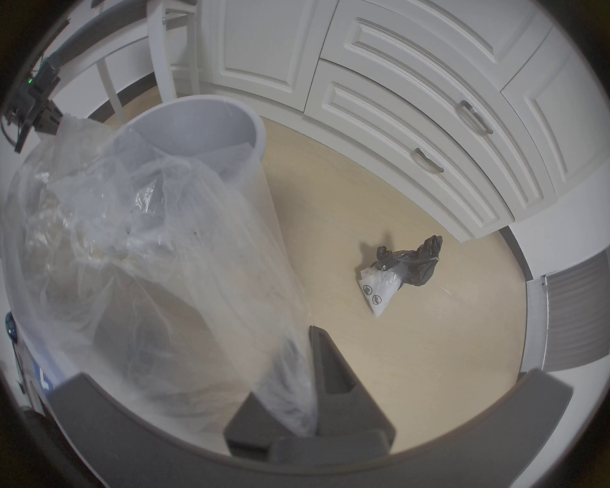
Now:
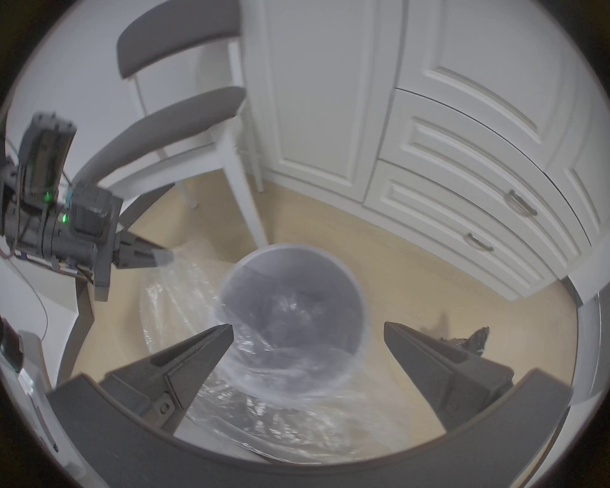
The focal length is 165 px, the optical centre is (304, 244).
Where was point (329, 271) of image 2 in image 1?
[234, 123]
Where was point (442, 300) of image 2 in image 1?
[386, 220]
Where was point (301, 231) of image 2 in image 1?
hidden
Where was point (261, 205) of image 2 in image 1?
hidden
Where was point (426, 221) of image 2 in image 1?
[371, 133]
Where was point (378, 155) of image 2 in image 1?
[320, 54]
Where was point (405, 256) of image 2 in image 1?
[347, 172]
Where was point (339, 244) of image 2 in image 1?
[274, 152]
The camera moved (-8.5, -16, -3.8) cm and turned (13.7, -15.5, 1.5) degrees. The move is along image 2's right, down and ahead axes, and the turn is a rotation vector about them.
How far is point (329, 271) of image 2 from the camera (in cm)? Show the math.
Match in image 1: (234, 123)
Lens distortion: too large to triangulate
Depth by eye ≈ 27.7 cm
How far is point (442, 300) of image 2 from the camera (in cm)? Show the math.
Match in image 1: (386, 220)
Lens distortion: too large to triangulate
Depth by eye ≈ 43.0 cm
